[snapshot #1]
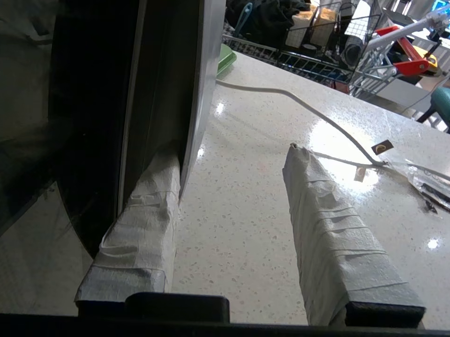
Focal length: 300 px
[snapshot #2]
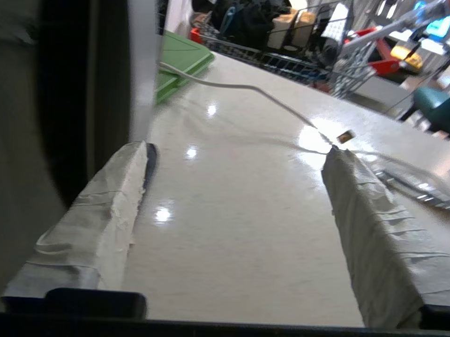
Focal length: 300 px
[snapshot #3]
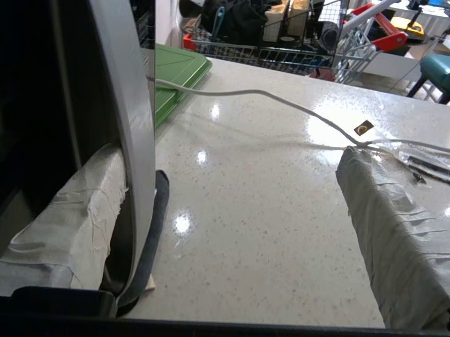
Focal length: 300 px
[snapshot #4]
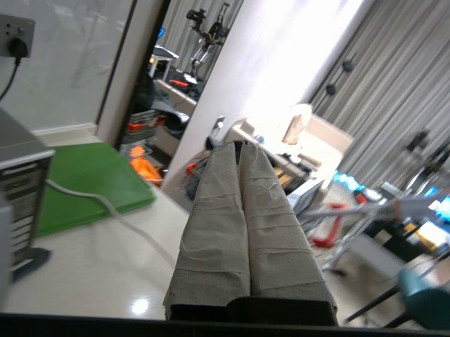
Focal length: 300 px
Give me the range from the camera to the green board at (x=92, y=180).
About 85.3 centimeters.
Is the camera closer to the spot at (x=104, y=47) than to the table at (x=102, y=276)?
No.
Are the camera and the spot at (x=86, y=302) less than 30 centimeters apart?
No.
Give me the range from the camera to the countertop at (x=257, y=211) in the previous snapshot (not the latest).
About 37.6 centimeters.
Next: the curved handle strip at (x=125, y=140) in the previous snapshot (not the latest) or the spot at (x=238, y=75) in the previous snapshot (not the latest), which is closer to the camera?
The curved handle strip at (x=125, y=140) in the previous snapshot (not the latest).
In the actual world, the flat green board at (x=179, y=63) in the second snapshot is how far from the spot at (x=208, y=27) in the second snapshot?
About 66.7 centimeters.
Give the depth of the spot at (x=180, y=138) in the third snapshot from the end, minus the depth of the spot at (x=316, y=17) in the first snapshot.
-60.0 centimeters.
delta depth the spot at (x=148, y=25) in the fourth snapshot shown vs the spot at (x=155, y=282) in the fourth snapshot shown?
About 26.5 centimeters.
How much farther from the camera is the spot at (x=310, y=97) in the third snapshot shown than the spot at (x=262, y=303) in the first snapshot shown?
34.7 centimeters.
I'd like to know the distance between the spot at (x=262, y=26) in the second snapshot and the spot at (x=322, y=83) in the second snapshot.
About 30.1 centimeters.
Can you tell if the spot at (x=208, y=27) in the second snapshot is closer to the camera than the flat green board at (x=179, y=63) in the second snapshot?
No.
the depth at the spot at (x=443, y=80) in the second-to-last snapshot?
About 167.2 centimeters.
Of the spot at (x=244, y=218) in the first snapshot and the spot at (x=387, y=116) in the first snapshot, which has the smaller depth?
The spot at (x=244, y=218) in the first snapshot.
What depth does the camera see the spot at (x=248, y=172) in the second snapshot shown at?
About 44.5 centimeters.
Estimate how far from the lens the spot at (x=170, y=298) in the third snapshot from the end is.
About 27.4 centimeters.
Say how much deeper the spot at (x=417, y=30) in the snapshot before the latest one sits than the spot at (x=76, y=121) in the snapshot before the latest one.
About 247.9 centimeters.
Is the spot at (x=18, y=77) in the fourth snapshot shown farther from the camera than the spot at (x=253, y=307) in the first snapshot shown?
Yes.
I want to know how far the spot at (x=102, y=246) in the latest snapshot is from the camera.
About 71.6 centimeters.
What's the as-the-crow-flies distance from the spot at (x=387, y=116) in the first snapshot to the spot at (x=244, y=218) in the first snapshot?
About 48.3 centimeters.
